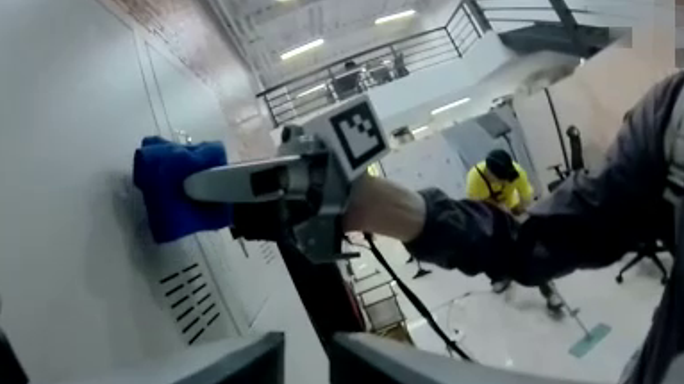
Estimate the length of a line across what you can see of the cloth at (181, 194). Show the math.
Physical size ≈ 7.3 cm
Opposite edges: (176, 142), (186, 237)
Size in pixels = sqrt((186 - 176)^2 + (237 - 142)^2) = 96 px
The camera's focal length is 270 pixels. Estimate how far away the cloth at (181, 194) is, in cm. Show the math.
Depth = focal length * physical size / size in pixels = 270 * 7.3 / 96 = 20.5 cm
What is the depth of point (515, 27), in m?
3.178
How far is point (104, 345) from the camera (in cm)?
12.6
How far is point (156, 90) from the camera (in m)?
0.312
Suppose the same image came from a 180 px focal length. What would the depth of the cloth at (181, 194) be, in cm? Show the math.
Depth = focal length * physical size / size in pixels = 180 * 7.3 / 96 = 13.7 cm
